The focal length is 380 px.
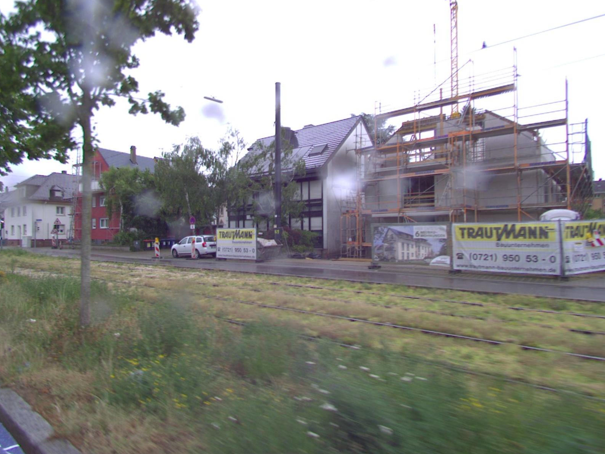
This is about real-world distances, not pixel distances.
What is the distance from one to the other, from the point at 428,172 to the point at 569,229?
371 inches

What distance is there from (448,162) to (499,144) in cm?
298

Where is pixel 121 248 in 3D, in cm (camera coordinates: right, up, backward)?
(-1847, -217, -3775)

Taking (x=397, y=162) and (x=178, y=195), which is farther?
(x=178, y=195)

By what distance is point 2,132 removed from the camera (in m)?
8.24

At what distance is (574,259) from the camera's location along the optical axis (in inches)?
517

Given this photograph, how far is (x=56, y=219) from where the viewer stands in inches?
2215

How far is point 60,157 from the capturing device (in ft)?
30.6

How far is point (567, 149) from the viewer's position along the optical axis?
1912 cm

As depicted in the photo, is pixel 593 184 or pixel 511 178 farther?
pixel 593 184

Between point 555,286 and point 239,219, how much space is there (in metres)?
26.4

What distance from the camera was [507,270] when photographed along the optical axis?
1393 cm

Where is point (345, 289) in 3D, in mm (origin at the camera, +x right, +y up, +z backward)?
(1199, -1709, -10825)

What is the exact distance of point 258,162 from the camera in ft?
88.1

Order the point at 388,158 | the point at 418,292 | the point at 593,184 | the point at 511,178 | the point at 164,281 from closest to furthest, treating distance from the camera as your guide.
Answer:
1. the point at 418,292
2. the point at 164,281
3. the point at 511,178
4. the point at 388,158
5. the point at 593,184

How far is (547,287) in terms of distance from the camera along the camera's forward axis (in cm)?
1324

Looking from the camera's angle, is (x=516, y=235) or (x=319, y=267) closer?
(x=516, y=235)

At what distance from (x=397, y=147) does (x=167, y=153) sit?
18.3 meters

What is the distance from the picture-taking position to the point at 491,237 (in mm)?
14255

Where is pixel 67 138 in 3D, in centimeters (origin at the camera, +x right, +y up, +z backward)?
(-290, 106, -450)

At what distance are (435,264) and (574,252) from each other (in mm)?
4410

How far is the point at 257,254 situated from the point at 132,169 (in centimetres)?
2765

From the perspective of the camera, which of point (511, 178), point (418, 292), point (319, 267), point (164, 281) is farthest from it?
point (511, 178)
